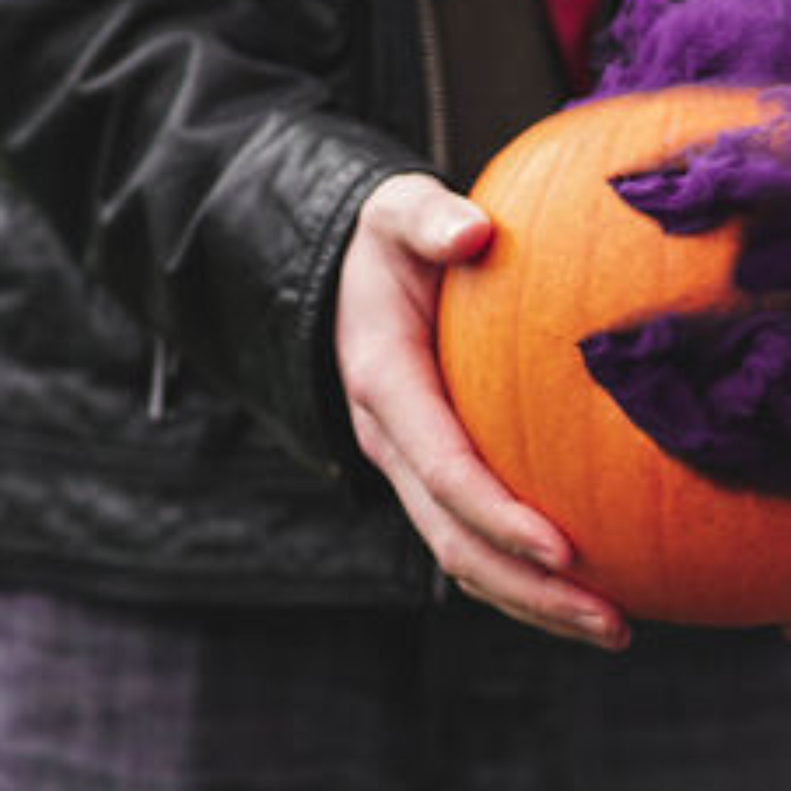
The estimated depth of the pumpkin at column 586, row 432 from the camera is 1116 millimetres.
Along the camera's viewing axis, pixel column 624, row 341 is 1094 millimetres out.
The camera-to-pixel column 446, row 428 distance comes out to 1128 millimetres.
